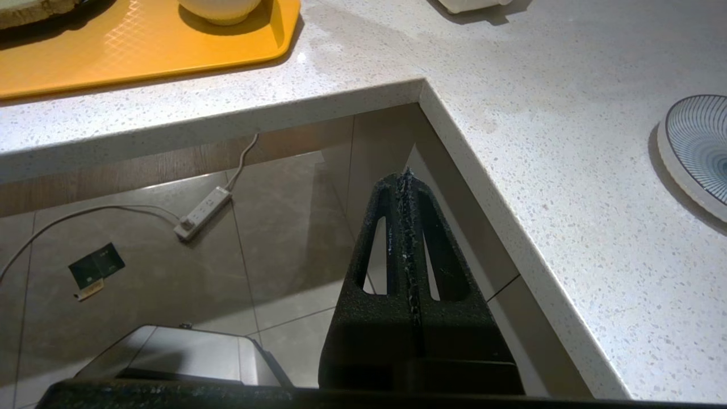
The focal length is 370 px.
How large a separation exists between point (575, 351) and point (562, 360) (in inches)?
1.96

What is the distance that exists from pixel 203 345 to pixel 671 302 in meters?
0.817

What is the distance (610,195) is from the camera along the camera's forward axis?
0.344 m

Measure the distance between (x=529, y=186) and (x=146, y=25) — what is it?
0.466m

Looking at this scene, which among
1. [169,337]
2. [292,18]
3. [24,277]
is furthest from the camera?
[24,277]

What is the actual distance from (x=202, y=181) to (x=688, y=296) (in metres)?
1.308

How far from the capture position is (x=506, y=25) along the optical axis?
465 millimetres

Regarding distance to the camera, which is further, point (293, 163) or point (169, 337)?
point (293, 163)

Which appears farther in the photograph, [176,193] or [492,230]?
[176,193]

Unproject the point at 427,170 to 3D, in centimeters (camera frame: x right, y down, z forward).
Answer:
(8.6, -5.0, 49.6)

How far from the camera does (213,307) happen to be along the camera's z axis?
107.3 cm

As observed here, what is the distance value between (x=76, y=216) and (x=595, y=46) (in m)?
1.428

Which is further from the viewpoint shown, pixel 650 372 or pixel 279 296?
pixel 279 296

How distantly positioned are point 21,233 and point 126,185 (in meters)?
0.314

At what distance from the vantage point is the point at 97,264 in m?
1.092

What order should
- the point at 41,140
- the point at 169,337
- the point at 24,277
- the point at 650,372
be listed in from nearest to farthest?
1. the point at 650,372
2. the point at 41,140
3. the point at 169,337
4. the point at 24,277

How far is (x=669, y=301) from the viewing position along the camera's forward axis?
29.8 centimetres

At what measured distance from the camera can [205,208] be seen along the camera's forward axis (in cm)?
121.1

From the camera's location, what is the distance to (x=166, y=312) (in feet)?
3.440

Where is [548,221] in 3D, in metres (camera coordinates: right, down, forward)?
(0.163, 0.012, 0.323)

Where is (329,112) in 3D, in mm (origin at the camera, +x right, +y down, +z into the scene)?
(-38, -103, 394)

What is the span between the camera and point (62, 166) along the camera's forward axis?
1.060ft

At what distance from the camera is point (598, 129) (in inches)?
15.09
